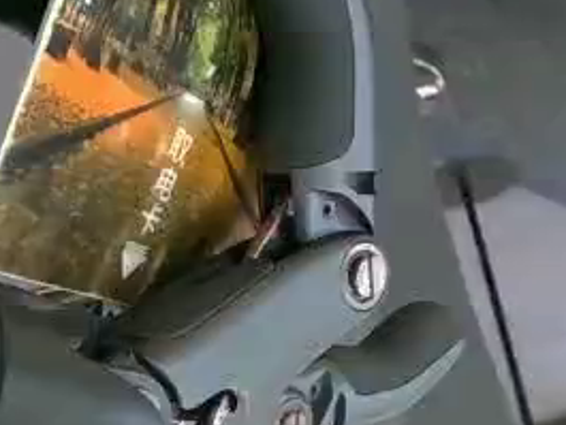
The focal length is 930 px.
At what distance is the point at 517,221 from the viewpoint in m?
2.659

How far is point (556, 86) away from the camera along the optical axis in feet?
6.574

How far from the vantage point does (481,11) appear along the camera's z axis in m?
1.703

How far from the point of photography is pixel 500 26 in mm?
1753

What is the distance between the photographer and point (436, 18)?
5.574ft

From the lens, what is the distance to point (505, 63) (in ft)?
6.143
